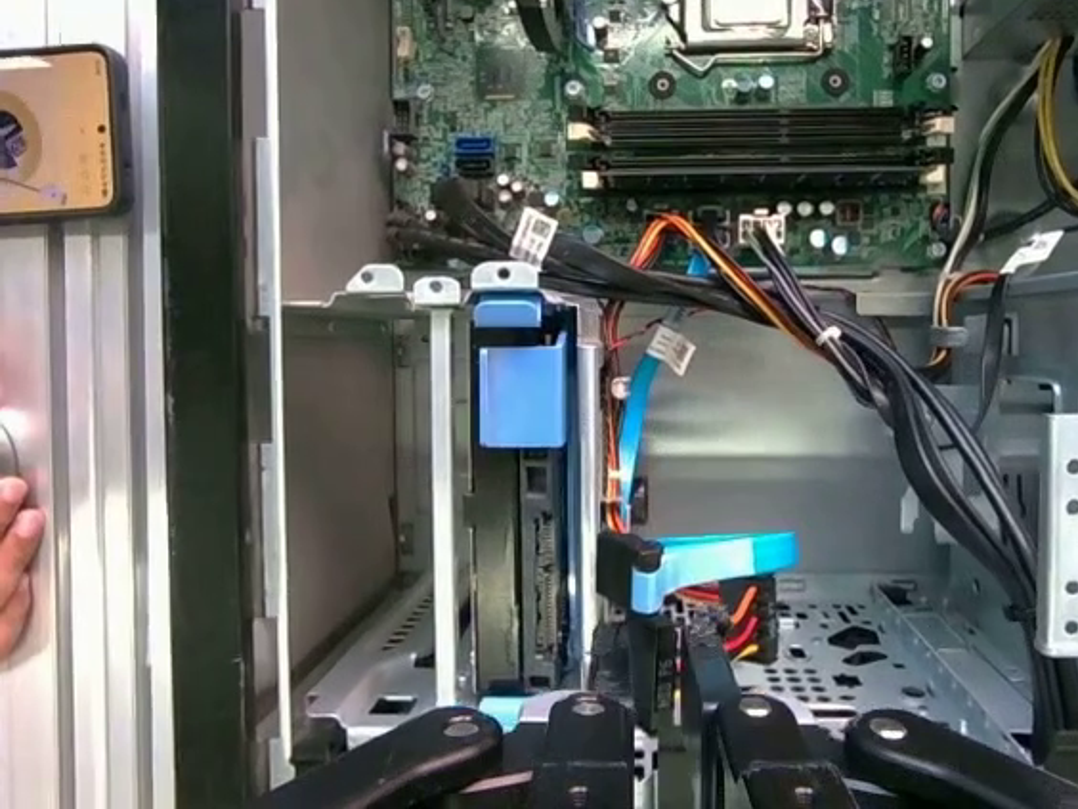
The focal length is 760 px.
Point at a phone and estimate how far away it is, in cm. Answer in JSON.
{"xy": [65, 125], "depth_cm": 34.8}
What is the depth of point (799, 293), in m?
0.279
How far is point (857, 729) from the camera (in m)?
0.107
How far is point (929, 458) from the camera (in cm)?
23.3
